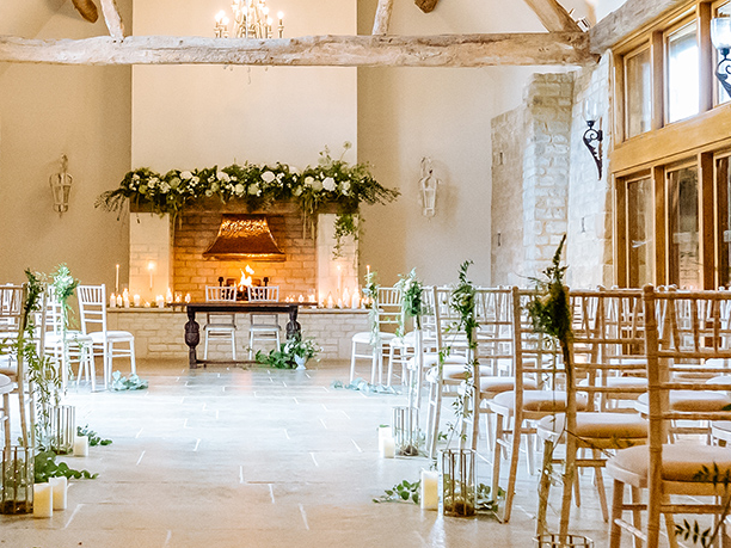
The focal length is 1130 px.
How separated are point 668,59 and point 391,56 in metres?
2.46

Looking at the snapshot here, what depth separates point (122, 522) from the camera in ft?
14.2

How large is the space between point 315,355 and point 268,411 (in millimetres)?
3991

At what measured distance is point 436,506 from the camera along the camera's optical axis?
15.4 ft

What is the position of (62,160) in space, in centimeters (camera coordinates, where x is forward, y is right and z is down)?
(1324, -364, -136)

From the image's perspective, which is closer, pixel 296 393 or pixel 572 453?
pixel 572 453

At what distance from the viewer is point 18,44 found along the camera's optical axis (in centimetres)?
1024

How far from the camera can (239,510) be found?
457 centimetres

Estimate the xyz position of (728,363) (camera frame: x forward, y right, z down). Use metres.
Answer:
(5.69, 1.71, 0.42)

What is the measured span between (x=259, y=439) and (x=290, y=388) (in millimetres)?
2836

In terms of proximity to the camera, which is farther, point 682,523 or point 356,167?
point 356,167

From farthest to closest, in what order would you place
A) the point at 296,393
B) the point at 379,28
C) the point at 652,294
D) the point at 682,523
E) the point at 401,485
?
the point at 379,28
the point at 296,393
the point at 401,485
the point at 682,523
the point at 652,294

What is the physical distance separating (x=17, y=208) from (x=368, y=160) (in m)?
4.26

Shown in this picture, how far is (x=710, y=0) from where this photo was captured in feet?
28.0

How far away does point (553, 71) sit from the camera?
11836 millimetres

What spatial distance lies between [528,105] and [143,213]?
171 inches

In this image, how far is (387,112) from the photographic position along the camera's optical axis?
1353 cm

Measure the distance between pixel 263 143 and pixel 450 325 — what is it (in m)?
7.28

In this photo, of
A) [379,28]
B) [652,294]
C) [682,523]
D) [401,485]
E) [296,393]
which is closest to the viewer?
[652,294]

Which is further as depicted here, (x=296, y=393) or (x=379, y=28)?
(x=379, y=28)

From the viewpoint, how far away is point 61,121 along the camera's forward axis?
13.3 m

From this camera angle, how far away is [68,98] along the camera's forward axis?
13.3 m

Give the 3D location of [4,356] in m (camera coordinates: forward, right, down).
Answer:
(6.13, -2.00, 0.45)
